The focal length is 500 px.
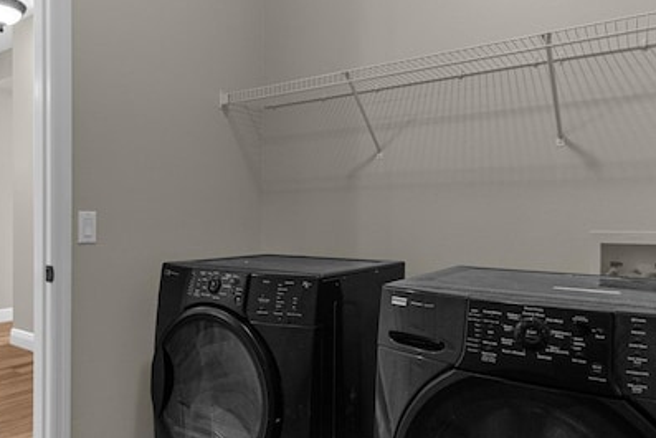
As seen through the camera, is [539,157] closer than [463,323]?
No

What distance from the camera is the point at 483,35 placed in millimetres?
1890

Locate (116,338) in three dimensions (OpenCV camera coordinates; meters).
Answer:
(-0.77, 0.43, 1.76)

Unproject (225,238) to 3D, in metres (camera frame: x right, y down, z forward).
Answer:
(-0.48, 0.09, 2.25)

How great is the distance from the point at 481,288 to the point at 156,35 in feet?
5.14

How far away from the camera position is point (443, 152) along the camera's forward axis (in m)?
1.98

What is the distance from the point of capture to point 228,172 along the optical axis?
2.28 meters

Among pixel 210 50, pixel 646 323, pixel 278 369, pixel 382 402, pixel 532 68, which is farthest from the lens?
pixel 210 50

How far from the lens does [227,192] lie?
2.27 meters

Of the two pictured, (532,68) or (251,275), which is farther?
(532,68)

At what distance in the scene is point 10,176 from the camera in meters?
4.79

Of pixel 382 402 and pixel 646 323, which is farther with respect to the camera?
pixel 382 402

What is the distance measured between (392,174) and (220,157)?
773 mm

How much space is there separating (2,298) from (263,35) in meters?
4.07

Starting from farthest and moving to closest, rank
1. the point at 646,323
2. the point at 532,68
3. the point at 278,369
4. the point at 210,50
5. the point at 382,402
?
the point at 210,50
the point at 532,68
the point at 278,369
the point at 382,402
the point at 646,323

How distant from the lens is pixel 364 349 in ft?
5.09

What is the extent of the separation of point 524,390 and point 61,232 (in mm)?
1411

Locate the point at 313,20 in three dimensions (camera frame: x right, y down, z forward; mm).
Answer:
(-76, -915, 2321)

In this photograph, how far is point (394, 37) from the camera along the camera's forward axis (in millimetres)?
2090

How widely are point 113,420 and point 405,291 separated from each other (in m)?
1.27

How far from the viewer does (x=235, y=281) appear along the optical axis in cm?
150

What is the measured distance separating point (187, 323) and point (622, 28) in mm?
1662

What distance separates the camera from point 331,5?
7.43ft
